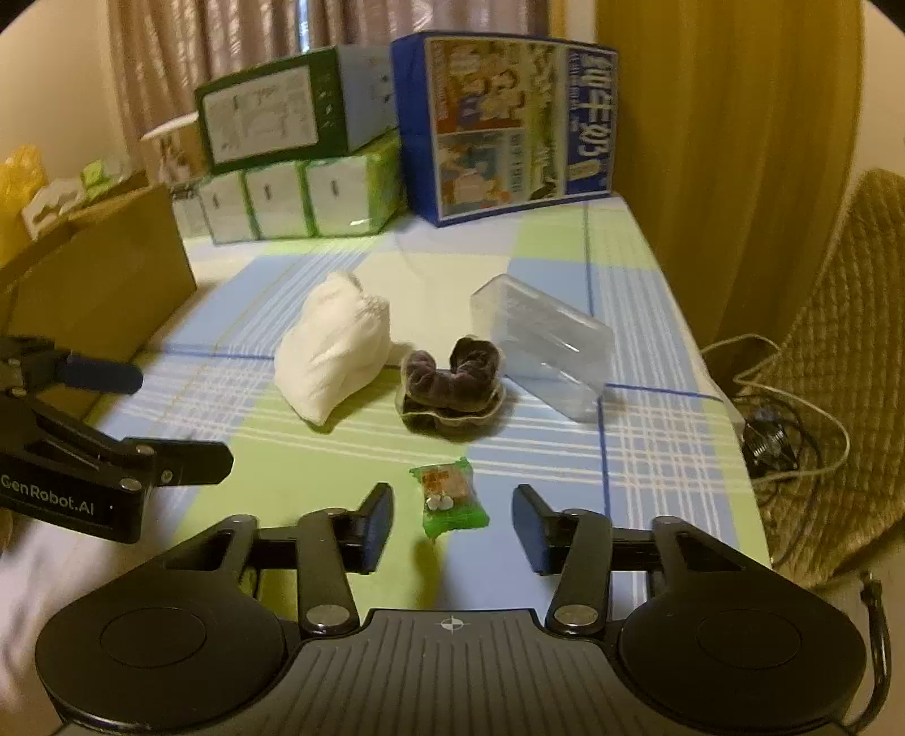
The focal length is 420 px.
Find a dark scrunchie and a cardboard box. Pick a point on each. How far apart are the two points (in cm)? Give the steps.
Dark scrunchie: pixel (466, 386), depth ≈ 23.0 cm
Cardboard box: pixel (507, 123), depth ≈ 41.2 cm
Offset in the image plane ≈ 30.9 cm
Depth offset = 41.2 − 23.0 = 18.2 cm
Straight-line distance = √(offset in the image plane² + depth offset²) = √(30.9² + 18.2²) = 35.9 cm
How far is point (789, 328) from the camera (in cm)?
66.8
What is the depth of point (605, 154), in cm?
49.2
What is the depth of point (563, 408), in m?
0.25
